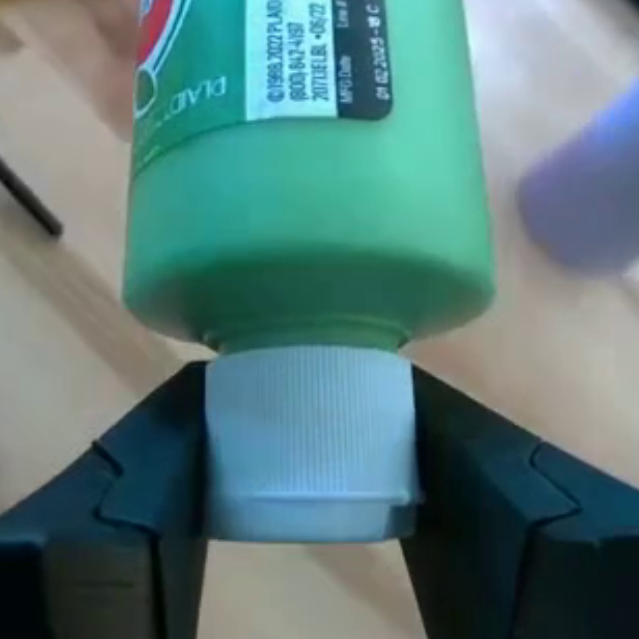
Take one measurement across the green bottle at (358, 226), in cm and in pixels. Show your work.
Physical span ≈ 4.8 cm
Edge pixels: (129, 226), (488, 226)
Span in the image = 488 - 129 = 359 px
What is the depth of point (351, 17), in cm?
8.8
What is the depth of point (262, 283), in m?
0.084
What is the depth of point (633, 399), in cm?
27.8
